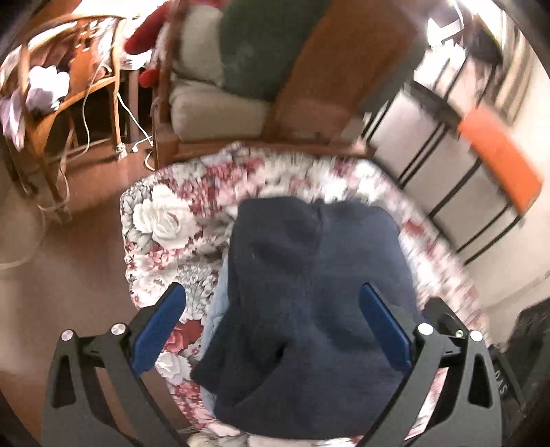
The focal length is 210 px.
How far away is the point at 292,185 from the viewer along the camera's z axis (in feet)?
1.09

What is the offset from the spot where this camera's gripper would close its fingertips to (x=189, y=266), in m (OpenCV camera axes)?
(-0.112, 0.018, 0.140)

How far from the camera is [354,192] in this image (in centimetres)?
46.5

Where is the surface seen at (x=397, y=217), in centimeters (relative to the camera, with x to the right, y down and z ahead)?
(32.4, -2.6, 47.7)

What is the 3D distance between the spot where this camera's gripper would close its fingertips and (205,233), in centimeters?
18.9

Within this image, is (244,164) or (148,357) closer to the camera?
(148,357)

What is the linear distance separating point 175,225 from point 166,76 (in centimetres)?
28.8

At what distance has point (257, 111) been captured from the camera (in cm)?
34.5

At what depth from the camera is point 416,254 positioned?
41.0 cm

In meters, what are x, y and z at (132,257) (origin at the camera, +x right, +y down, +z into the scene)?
(-0.210, 0.046, 0.268)

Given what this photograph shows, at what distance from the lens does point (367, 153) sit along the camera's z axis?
1.849 ft

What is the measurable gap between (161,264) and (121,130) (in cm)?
104.9

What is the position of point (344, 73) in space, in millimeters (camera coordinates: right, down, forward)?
(127, -270, 284)

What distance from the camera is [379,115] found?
0.84 meters

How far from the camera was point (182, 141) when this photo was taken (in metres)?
0.33

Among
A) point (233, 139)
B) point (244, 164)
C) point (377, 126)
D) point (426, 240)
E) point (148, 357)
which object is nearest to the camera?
point (148, 357)

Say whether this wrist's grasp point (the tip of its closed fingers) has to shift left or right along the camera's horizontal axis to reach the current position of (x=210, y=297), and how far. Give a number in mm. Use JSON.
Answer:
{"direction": "left", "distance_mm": 79}

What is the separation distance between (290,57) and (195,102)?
6.68 inches

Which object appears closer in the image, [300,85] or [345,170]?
[300,85]

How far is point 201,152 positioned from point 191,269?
0.632 ft

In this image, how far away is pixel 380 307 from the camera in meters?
0.09

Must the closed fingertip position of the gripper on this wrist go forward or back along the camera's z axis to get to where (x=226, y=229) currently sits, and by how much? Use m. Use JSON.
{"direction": "forward", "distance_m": 0.170}

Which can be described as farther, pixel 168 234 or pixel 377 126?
pixel 377 126

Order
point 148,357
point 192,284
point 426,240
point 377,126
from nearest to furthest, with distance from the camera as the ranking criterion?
point 148,357 < point 192,284 < point 426,240 < point 377,126

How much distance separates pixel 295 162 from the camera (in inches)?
14.36

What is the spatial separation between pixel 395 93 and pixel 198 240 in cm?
52.3

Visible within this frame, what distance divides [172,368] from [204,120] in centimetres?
37.6
